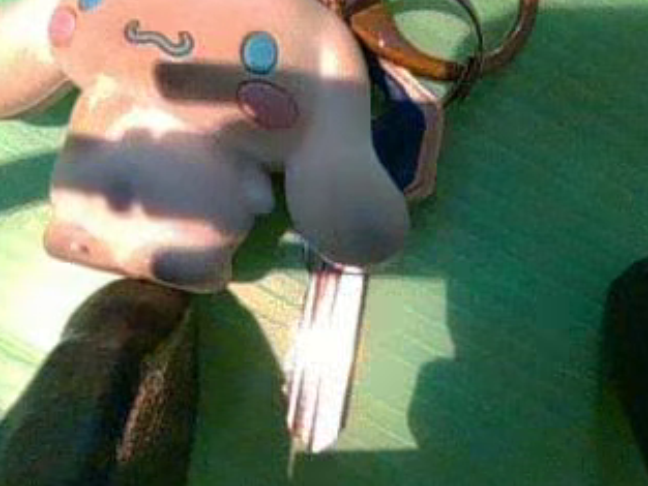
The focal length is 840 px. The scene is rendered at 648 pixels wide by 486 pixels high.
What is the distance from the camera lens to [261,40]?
0.278 feet

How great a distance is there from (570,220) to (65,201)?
6.2 centimetres

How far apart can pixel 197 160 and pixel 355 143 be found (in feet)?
0.06

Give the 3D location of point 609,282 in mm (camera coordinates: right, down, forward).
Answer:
(37, 5, 107)

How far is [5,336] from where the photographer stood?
0.10 metres

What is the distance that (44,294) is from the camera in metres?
0.10

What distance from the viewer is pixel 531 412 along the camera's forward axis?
0.343 ft

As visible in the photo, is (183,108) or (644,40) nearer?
(183,108)

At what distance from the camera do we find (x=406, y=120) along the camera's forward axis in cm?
9.9

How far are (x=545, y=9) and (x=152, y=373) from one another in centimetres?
6.8

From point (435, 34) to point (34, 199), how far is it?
0.181ft

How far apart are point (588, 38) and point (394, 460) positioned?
0.06 m

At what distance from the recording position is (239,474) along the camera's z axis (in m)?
0.10

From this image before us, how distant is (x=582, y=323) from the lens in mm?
106

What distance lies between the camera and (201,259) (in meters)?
0.09

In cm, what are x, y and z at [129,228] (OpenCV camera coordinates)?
(-2.0, -0.1, 8.8)

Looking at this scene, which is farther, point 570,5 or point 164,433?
point 570,5

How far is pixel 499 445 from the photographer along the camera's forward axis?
10.4 cm

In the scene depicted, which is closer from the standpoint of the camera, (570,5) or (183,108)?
(183,108)

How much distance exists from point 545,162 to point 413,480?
0.144ft

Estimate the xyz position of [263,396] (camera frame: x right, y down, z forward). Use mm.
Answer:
(-7, 19, 104)
